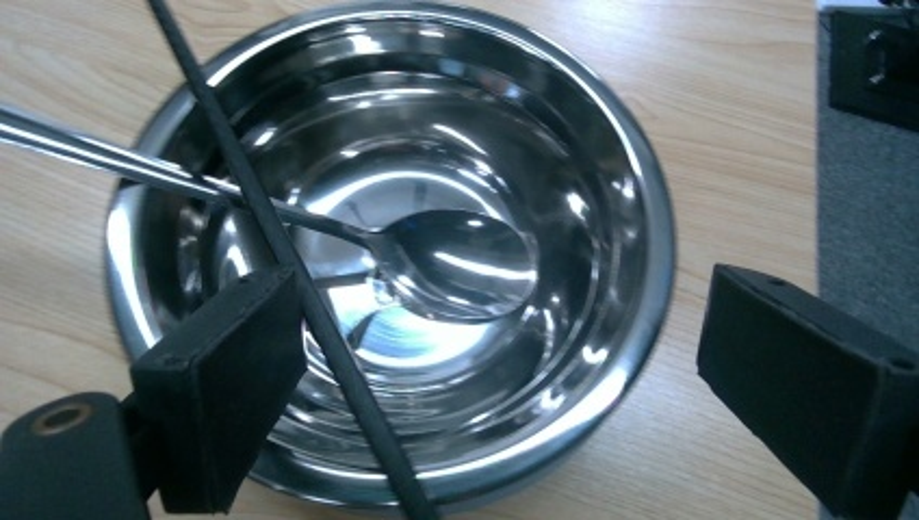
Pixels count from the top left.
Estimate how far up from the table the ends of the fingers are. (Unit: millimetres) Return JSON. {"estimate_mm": 45}
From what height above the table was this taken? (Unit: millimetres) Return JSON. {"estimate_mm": 152}
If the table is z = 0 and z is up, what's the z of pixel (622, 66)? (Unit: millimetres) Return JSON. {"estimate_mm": 0}
